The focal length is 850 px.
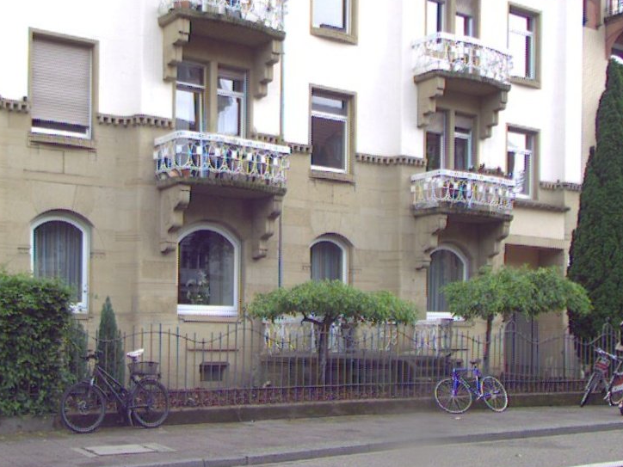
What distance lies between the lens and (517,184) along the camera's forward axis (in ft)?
91.5

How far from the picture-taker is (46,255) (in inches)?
707

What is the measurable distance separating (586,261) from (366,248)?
547cm

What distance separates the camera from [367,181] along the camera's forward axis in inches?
912

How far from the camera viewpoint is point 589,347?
20226 mm

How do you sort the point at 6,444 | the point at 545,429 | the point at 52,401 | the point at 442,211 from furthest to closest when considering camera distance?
the point at 442,211
the point at 545,429
the point at 52,401
the point at 6,444

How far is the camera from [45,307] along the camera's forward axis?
11.0 meters

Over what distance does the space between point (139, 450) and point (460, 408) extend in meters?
7.09

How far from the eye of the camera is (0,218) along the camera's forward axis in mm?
16683

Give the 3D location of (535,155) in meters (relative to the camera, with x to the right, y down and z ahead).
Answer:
(6.72, -2.23, 27.66)

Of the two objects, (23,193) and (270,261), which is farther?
(270,261)

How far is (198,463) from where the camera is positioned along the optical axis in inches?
357

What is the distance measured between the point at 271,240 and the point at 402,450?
10627 millimetres

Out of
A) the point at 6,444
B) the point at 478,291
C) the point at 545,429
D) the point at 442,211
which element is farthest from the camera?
the point at 442,211

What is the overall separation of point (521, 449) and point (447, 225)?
45.7ft

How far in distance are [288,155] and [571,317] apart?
759cm

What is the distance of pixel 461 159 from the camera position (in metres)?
25.4

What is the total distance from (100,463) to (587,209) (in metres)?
14.8

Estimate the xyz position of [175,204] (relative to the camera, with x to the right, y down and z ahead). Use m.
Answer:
(-2.98, -0.62, 18.26)

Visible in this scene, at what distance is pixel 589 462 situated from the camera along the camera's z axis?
32.8 ft

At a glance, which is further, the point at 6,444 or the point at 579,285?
the point at 579,285

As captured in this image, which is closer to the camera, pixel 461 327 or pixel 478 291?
pixel 478 291

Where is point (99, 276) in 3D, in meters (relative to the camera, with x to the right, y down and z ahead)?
(-4.63, 0.87, 18.01)
